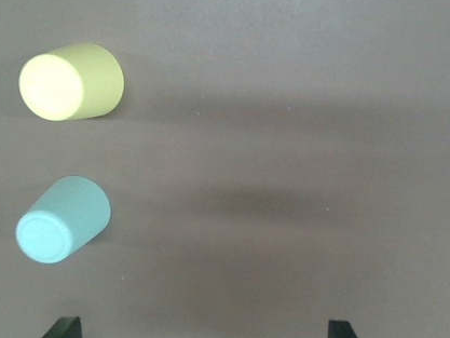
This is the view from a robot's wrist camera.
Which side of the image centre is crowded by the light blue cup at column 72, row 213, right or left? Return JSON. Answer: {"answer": "left"}
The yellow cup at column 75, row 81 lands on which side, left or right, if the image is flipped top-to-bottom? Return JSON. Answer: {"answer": "left"}
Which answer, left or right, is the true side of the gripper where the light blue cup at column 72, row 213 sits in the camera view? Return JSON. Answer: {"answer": "left"}
